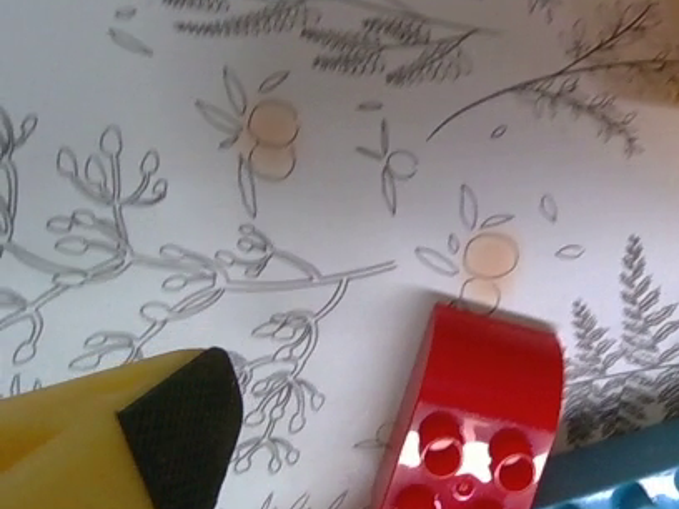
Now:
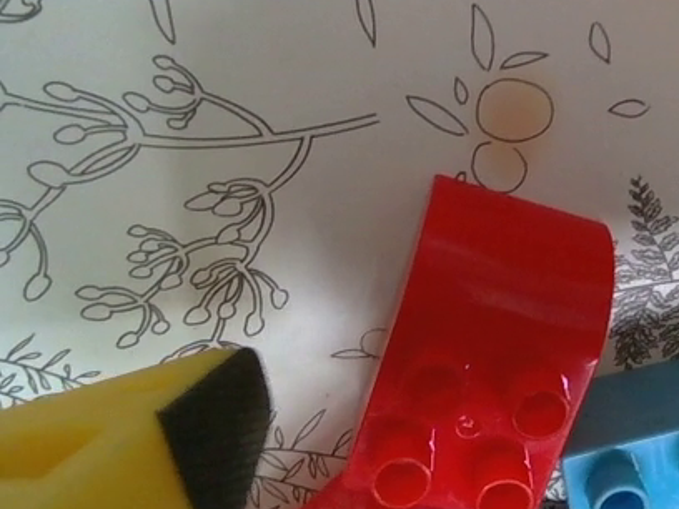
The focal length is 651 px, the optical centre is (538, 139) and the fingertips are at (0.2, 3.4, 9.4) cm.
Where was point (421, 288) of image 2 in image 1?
[431, 385]
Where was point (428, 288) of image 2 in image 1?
[436, 385]
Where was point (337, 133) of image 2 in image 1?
[366, 276]
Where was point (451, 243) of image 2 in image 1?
[448, 353]
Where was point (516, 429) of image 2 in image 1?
[499, 488]
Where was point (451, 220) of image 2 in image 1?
[447, 336]
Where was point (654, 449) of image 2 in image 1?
[597, 502]
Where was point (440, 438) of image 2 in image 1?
[444, 498]
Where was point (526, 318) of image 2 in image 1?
[504, 404]
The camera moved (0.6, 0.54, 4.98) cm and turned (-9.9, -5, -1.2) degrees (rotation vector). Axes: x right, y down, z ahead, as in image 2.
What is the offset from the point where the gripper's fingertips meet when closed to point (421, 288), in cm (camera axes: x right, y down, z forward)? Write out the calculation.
Match in image 1: (431, 385)
Lens distortion: small
Without the rotation = (431, 385) rotated by (9.9, 5, 1.2) degrees = (489, 260)
Shift in x = 489 - 421 = 68 px
Pixels from centre = 489 - 538 = -49 px
Depth = (focal length * move right - pixels from centre * move ahead) / shift = (651 * 0.6 - (-49) * 4.98) / 68 = (390.6 - (-244.02)) / 68 = 634.62 / 68 = 9.3 cm
Right of the camera = (x - centre x) * depth / focal length = (421 - 538) * 9.3 / 651 = -1.7 cm
Down from the camera = (y - centre y) * depth / focal length = (288 - 139) * 9.3 / 651 = 2.1 cm
Offset = (right, down, depth) - fingertips = (-1.7, 2.1, 9.3) - (0.2, 3.4, 9.4) = (-1.9, -1.3, -0.1) cm
Between the fingers? maybe
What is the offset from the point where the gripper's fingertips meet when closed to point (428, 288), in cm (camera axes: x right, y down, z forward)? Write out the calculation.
Match in image 1: (436, 385)
Lens distortion: small
Without the rotation = (436, 385) rotated by (9.9, 5, 1.2) degrees = (493, 260)
Shift in x = 493 - 428 = 65 px
Pixels from centre = 493 - 538 = -45 px
Depth = (focal length * move right - pixels from centre * move ahead) / shift = (651 * 0.6 - (-45) * 4.98) / 65 = (390.6 - (-224.1)) / 65 = 614.7 / 65 = 9.5 cm
Right of the camera = (x - centre x) * depth / focal length = (428 - 538) * 9.5 / 651 = -1.6 cm
Down from the camera = (y - centre y) * depth / focal length = (288 - 139) * 9.5 / 651 = 2.2 cm
Offset = (right, down, depth) - fingertips = (-1.6, 2.2, 9.5) - (0.2, 3.4, 9.4) = (-1.8, -1.2, 0.1) cm
Between the fingers? maybe
